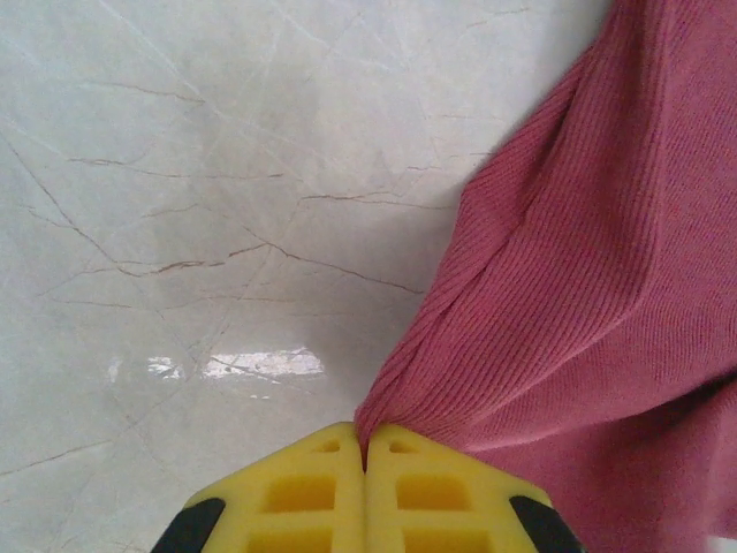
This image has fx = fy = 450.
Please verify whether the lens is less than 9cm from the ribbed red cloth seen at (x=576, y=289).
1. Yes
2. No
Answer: 2. No
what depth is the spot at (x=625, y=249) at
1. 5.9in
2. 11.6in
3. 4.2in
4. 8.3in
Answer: 3. 4.2in
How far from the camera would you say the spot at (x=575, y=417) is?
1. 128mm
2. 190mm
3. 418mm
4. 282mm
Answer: 1. 128mm
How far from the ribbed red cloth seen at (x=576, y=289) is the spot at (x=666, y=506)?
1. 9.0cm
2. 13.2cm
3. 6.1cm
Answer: 1. 9.0cm
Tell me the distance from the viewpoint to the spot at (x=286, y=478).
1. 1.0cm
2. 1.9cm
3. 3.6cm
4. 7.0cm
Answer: 4. 7.0cm
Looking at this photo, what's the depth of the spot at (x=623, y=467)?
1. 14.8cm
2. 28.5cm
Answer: 1. 14.8cm
